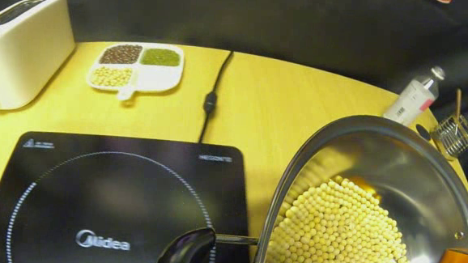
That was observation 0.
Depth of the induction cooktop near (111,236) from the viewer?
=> Approximately 7.2 inches
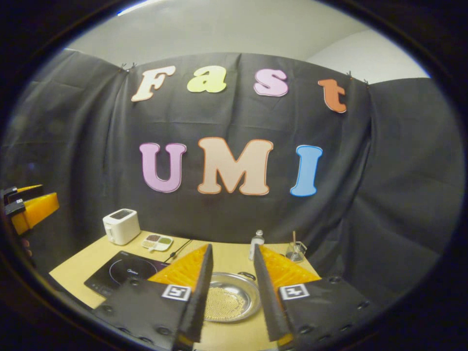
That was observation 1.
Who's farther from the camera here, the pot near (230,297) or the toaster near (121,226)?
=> The toaster
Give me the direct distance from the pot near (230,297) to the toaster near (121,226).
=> Approximately 25.0 inches
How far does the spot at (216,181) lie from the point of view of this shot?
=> Approximately 32.3 inches
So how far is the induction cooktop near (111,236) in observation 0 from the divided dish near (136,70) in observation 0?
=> Approximately 12.1 inches
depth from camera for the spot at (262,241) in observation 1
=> Approximately 26.5 inches
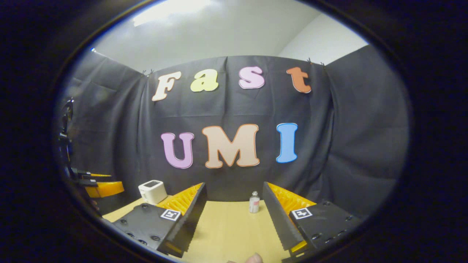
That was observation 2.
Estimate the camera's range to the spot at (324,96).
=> Approximately 31.2 inches
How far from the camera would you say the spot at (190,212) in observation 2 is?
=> Approximately 2.9 inches
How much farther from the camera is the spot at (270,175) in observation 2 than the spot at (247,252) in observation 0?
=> 22.9 inches
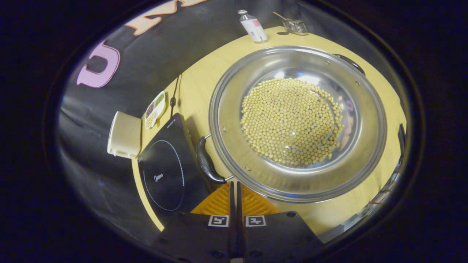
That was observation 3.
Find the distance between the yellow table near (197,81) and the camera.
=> Approximately 14.0 inches
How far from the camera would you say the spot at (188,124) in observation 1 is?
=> Approximately 31.3 inches
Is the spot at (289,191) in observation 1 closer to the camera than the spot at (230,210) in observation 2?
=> No
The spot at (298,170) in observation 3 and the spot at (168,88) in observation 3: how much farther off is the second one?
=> Approximately 11.0 inches
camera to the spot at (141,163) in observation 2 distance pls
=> Approximately 31.6 inches
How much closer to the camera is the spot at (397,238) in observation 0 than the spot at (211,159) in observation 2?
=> 23.4 inches
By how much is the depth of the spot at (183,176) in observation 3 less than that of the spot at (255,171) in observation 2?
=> 23.5 inches
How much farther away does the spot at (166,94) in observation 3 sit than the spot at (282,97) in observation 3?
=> Approximately 8.9 inches
